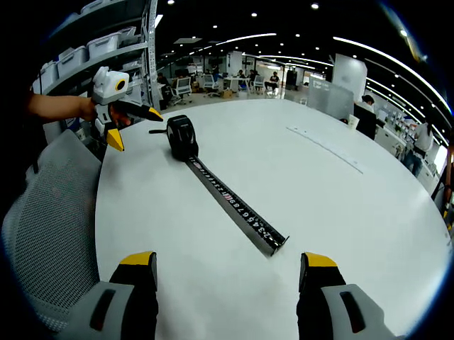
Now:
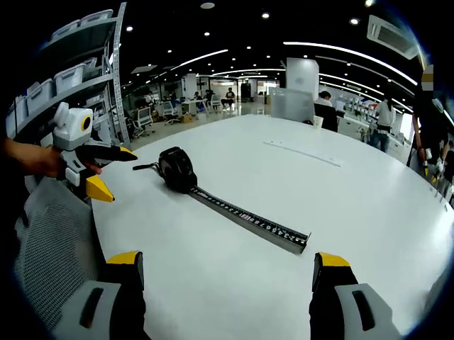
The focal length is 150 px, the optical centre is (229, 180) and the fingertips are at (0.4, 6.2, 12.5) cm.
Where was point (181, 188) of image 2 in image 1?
[179, 155]
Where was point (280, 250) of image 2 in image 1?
[249, 243]
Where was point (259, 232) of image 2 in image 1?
[235, 217]
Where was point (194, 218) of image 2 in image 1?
[181, 186]
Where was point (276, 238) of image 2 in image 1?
[249, 228]
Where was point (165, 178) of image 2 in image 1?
[170, 144]
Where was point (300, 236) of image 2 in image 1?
[277, 235]
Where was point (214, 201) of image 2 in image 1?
[205, 174]
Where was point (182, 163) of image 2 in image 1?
[183, 131]
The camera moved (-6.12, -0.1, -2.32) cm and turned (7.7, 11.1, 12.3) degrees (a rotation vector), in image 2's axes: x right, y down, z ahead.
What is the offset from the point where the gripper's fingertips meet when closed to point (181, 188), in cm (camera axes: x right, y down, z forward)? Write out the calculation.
In image 1: (179, 155)
Lens distortion: small
Corrected for the turn = (179, 155) rotated by (-7.7, -11.1, -12.3) degrees = (142, 189)
Shift in x = 142 - 181 = -39 px
Pixels from centre = 142 - 229 = -87 px
Depth = (focal length * move right - pixels from centre * move ahead) / shift = (150 * (-6.12) - (-87) * (-2.32)) / (-39) = (-918 - 201.84) / (-39) = -1119.84 / (-39) = 28.7 cm
Right of the camera ~ -9.5 cm
Down from the camera ~ 1.5 cm
From the fingertips = (right, down, depth) - fingertips = (-9.5, 1.5, 28.7) - (0.4, 6.2, 12.5) = (-9.9, -4.7, 16.2) cm
Between the fingers? no
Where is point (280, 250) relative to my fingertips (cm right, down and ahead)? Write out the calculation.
In image 1: (249, 243)
Lens distortion: too large to triangulate
Depth by eye ~ 18.8 cm
Right of the camera ~ 7.3 cm
Down from the camera ~ 9.9 cm
From the fingertips = (right, down, depth) - fingertips = (7.3, 9.9, 18.8) - (0.4, 6.2, 12.5) = (6.9, 3.7, 6.3) cm
Between the fingers? no
